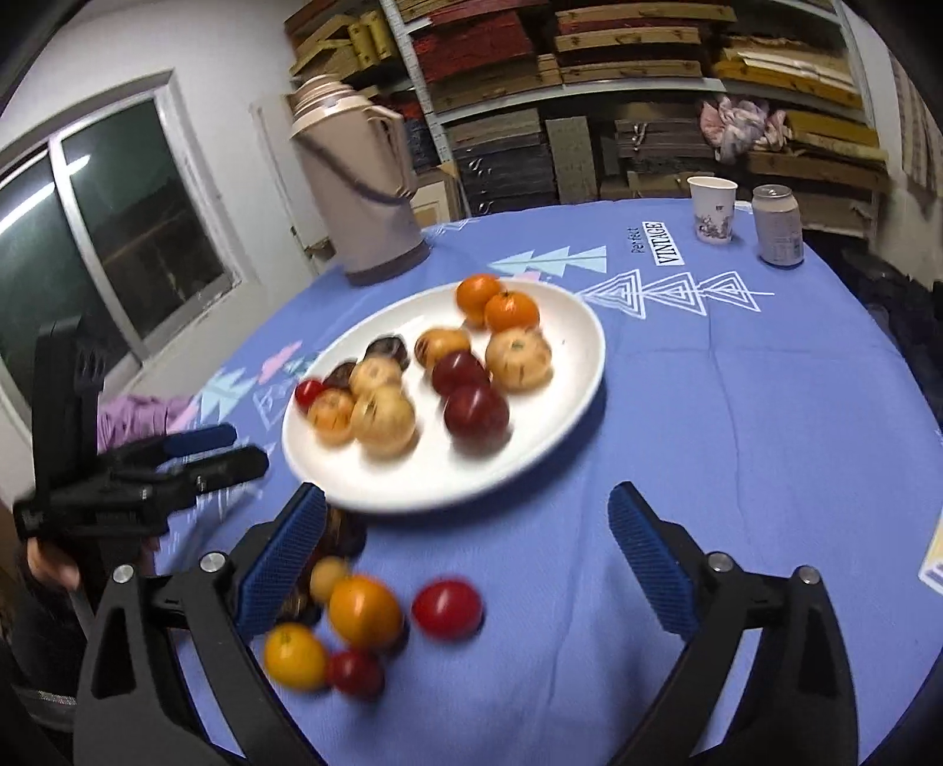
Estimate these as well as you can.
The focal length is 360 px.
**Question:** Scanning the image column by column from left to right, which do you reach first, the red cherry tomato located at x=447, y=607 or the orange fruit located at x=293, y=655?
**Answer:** the orange fruit

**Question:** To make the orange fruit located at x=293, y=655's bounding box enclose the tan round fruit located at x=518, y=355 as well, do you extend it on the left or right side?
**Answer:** right

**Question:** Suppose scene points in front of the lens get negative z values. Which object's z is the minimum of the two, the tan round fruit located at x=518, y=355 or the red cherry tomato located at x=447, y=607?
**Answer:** the tan round fruit

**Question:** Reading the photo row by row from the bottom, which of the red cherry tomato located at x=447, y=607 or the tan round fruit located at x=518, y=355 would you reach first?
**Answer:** the red cherry tomato

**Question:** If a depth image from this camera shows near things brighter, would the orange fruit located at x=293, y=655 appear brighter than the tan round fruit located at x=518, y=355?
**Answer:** yes

